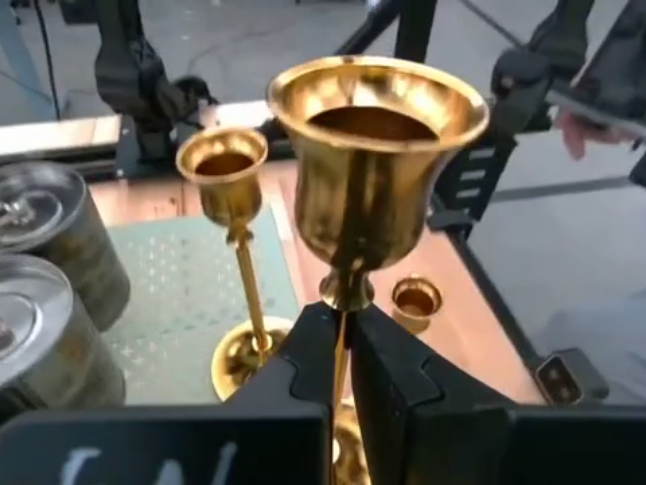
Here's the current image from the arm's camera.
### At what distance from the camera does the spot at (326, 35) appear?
3.249 m or so.

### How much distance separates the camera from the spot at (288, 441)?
I'd estimate 0.035 m.

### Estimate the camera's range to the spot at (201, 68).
Maybe 2.756 m.

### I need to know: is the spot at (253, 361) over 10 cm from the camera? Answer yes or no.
Yes.

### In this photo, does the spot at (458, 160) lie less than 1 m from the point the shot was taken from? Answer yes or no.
Yes.

